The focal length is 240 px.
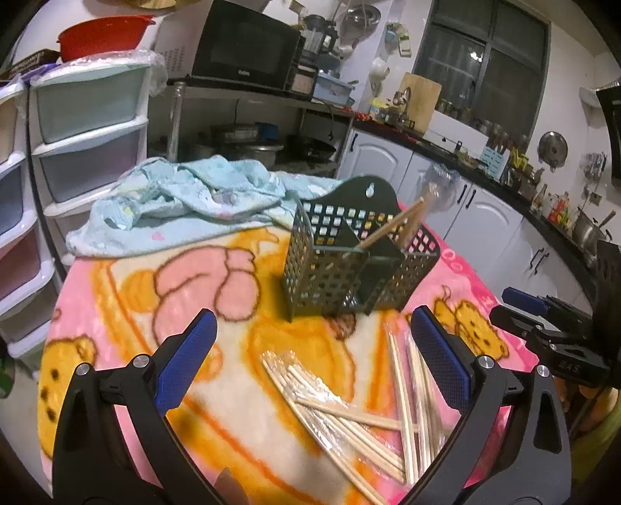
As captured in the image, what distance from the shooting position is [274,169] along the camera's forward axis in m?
1.088

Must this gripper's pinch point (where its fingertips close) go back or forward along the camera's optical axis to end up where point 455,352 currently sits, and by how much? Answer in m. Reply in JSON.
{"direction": "back", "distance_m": 0.059}

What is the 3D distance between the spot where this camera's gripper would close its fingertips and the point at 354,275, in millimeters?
131

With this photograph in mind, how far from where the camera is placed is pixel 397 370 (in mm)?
238

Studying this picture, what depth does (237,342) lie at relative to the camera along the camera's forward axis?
0.228 m

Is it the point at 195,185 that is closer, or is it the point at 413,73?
the point at 195,185

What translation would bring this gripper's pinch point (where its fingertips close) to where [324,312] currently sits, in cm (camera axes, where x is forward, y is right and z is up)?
(15.6, 1.7, -4.5)

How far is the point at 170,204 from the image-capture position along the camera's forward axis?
0.330 m

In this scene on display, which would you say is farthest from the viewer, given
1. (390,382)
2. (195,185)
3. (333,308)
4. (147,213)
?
(195,185)

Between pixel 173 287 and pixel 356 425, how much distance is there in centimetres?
25.5

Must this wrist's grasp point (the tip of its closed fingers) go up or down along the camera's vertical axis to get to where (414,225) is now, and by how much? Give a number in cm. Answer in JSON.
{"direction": "up", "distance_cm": 5.8}

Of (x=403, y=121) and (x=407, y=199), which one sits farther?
(x=403, y=121)

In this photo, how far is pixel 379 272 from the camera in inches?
10.52

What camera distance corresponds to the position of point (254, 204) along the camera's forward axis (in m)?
0.398

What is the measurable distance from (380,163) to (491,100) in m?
1.277

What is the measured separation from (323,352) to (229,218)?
25.8 cm

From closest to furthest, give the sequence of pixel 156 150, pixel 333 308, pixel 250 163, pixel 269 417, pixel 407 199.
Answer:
pixel 269 417
pixel 333 308
pixel 250 163
pixel 156 150
pixel 407 199

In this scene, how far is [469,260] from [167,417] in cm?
166.4

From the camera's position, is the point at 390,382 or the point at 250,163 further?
the point at 250,163

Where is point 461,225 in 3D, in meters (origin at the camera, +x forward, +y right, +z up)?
(1.272, 0.940, 0.135)

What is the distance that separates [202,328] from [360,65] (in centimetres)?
193.7

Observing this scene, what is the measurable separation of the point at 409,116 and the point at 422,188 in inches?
29.28

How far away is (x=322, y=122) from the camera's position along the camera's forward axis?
146.4 cm

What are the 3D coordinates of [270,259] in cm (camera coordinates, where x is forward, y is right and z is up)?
(34.8, -5.9, -1.8)

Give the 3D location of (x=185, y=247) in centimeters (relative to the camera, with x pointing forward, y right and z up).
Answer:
(31.7, -18.3, 0.0)

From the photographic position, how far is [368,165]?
4.750 feet

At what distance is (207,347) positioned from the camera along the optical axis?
0.320 ft
